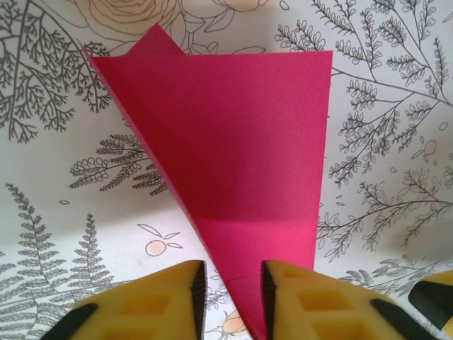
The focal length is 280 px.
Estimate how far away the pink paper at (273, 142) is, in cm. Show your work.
Real size: about 6.9 cm
Endpoints: (177, 199), (327, 111)
Apparent size = sqrt((327 - 177)^2 + (199 - 111)^2) = 174 px
Distance from the camera = focal length * real size / apparent size = 280 * 6.9 / 174 = 11.1 cm
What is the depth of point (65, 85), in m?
0.094
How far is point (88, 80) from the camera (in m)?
0.095
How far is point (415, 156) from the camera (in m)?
0.156
